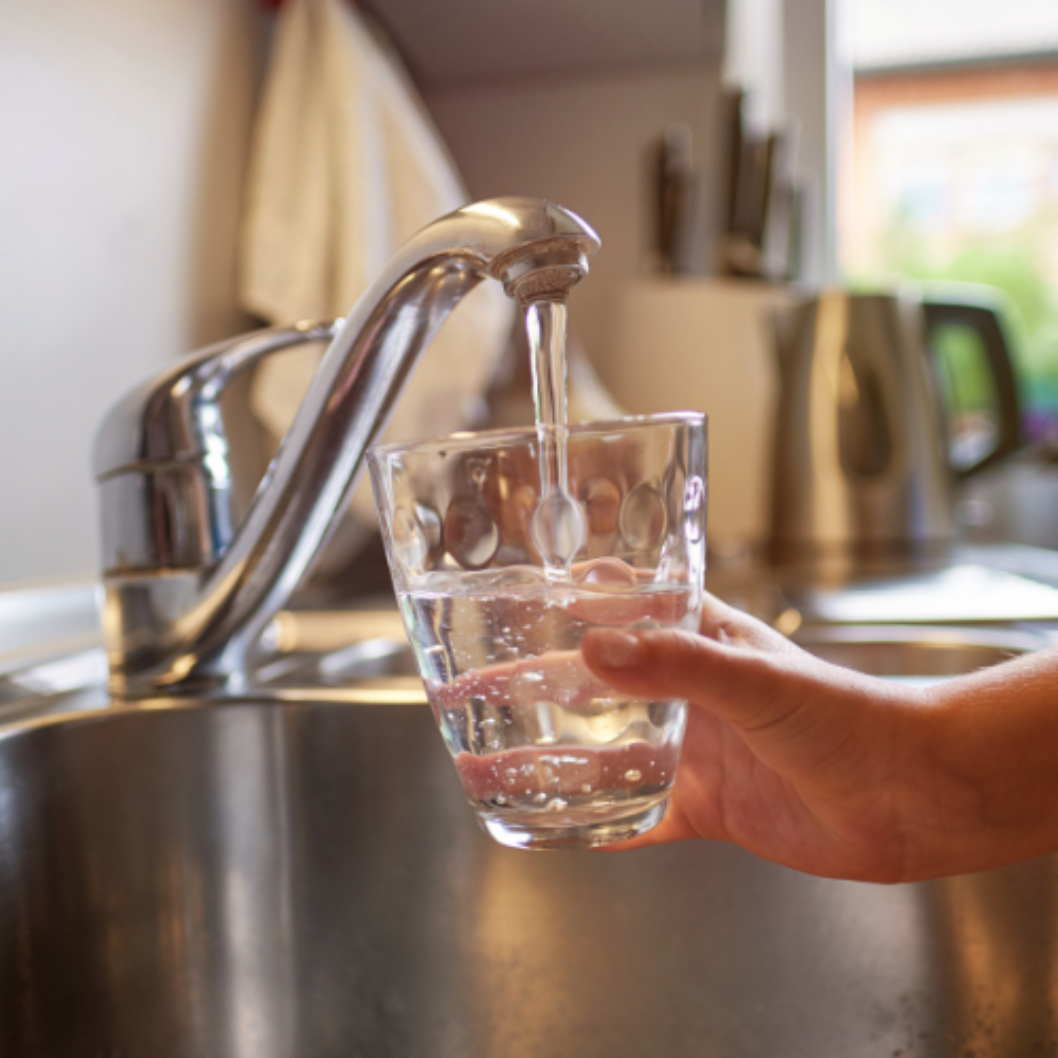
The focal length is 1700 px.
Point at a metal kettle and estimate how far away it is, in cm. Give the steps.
Position in the image: (881, 424)
Edge pixels: (822, 557), (949, 293)
Apparent size = √((949 − 822)² + (557 − 293)²) = 293 px
Physical size ≈ 20.6 cm
Depth = focal length × physical size ÷ apparent size = 1700 × 20.6 ÷ 293 = 119.5 cm
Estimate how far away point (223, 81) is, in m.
0.886
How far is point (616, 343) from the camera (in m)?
1.289
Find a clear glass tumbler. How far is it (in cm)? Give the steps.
Position in the image: (546, 610)
Edge pixels: (538, 432), (559, 843)
Apparent size = √((559 − 538)² + (843 − 432)²) = 412 px
Physical size ≈ 9.9 cm
Depth = focal length × physical size ÷ apparent size = 1700 × 9.9 ÷ 412 = 40.8 cm
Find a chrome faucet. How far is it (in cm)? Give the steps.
Position in the image: (314, 470)
Edge pixels: (106, 640), (525, 199)
Apparent size = √((525 − 106)² + (640 − 199)²) = 608 px
Physical size ≈ 20.1 cm
Depth = focal length × physical size ÷ apparent size = 1700 × 20.1 ÷ 608 = 56.2 cm
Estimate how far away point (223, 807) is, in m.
0.542
